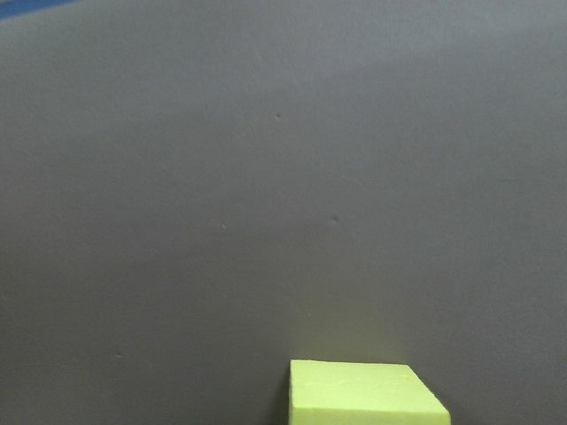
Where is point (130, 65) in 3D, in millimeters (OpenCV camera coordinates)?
(-84, -82, 227)

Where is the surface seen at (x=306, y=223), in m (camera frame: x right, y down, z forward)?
(0.012, 0.005, 0.221)

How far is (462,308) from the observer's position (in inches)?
8.57

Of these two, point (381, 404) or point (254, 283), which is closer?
point (381, 404)

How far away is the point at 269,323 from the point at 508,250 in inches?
5.23

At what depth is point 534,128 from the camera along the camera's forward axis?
222 millimetres

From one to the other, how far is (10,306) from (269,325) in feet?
0.461

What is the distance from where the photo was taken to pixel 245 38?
22.6 centimetres

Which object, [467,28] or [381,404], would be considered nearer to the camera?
[381,404]

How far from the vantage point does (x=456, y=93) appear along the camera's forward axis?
223 mm

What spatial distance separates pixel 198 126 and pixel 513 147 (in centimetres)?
17.1

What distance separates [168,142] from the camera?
0.224 meters

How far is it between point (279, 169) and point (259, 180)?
0.012m

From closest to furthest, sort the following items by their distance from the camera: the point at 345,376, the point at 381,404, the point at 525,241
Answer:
the point at 381,404 < the point at 345,376 < the point at 525,241

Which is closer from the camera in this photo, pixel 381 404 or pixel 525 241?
pixel 381 404

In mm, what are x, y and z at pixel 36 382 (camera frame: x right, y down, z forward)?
(-132, 90, 219)

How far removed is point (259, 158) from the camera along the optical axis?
0.223 m

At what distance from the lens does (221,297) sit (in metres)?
0.220

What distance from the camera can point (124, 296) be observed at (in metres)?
0.221

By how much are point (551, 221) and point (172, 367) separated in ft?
0.709

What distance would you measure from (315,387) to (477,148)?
0.488ft

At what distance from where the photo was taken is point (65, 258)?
222 mm

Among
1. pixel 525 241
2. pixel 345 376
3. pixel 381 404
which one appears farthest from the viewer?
pixel 525 241
